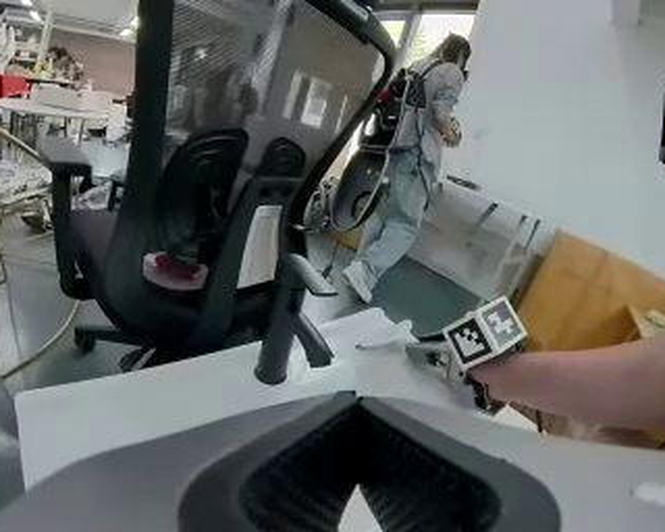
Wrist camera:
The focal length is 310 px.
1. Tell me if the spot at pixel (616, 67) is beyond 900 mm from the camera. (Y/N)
Y
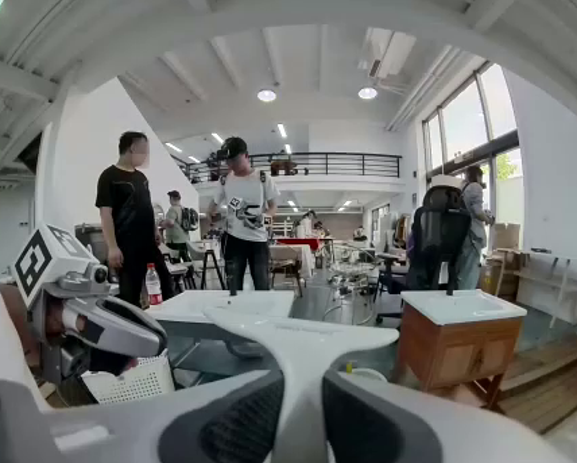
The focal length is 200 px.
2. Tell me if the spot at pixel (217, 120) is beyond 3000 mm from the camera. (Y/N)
Y
